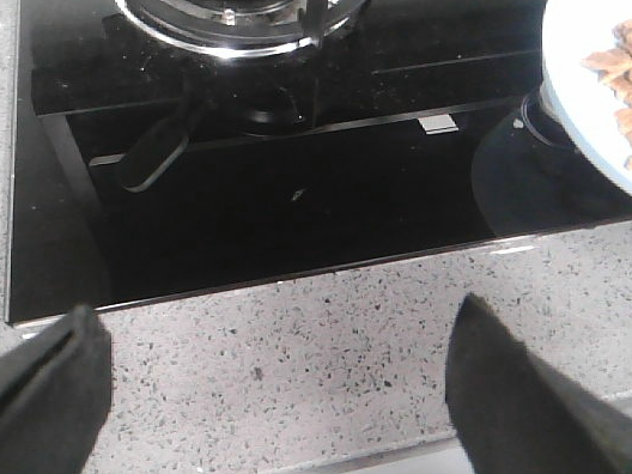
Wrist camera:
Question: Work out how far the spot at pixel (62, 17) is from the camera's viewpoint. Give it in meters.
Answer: approx. 0.377 m

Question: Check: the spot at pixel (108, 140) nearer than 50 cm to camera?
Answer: yes

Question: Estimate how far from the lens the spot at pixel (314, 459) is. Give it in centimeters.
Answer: approx. 25.0 cm

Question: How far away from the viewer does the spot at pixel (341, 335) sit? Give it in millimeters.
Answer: approx. 279 mm

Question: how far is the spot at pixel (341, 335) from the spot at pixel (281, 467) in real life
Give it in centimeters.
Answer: approx. 6.4 cm

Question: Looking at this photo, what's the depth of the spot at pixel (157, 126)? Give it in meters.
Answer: approx. 0.333 m

